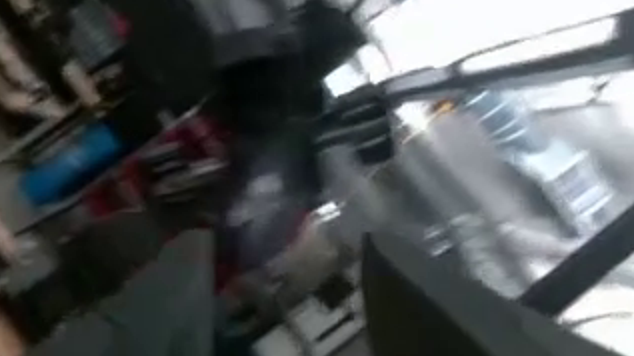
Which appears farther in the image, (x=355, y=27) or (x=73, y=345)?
(x=355, y=27)

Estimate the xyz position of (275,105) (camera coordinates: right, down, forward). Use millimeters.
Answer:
(-31, -52, 454)

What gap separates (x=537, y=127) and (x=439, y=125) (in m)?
0.908

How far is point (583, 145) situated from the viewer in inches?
147.44

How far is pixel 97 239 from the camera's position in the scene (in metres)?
0.708

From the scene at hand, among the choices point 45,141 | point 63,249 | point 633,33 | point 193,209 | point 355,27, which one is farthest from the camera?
point 45,141

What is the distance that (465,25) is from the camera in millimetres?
3765

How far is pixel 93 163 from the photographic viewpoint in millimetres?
4369

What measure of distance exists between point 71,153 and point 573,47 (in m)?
3.317

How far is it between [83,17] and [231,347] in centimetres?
250.5

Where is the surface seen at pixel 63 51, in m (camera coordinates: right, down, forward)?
(-1.786, -0.893, 4.325)

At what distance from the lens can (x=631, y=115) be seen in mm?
3243

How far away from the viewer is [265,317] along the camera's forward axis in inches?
163.23

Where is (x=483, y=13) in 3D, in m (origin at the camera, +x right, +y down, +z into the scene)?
(0.872, -0.888, 3.571)

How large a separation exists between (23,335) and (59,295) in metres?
0.058

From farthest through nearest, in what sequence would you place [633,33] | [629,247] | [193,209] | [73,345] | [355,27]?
[633,33], [629,247], [355,27], [193,209], [73,345]

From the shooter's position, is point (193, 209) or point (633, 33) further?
point (633, 33)

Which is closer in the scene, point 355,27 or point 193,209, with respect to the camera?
point 193,209

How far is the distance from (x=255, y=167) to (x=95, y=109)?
13.976 ft

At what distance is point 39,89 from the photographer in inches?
84.82

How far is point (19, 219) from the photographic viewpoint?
3.778m

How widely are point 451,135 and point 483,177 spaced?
1.193 ft

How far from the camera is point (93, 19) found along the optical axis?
14.572ft
